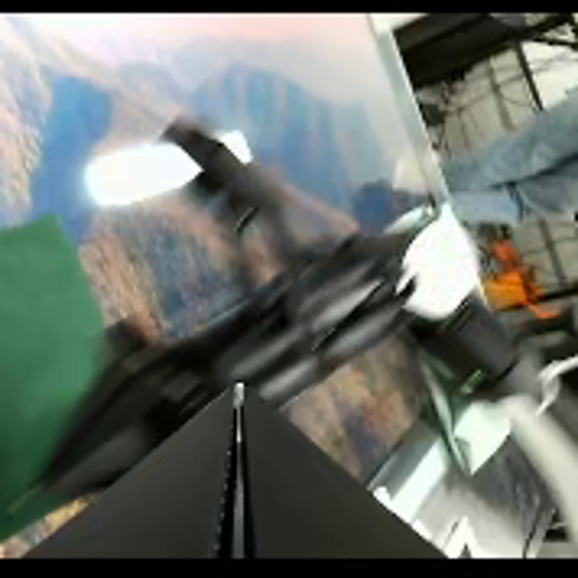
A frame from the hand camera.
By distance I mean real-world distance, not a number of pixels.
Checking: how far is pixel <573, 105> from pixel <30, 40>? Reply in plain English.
Measured point to point, pixel <573, 105> and pixel <30, 40> are 194.5 cm apart.
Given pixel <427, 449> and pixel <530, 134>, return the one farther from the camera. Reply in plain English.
Checking pixel <427, 449> against pixel <530, 134>, the farther from the camera turns out to be pixel <530, 134>.
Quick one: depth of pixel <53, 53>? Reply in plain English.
From the look of it, pixel <53, 53> is 59.7 cm from the camera.
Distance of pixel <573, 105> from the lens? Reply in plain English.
The photo places pixel <573, 105> at a depth of 222.9 cm.
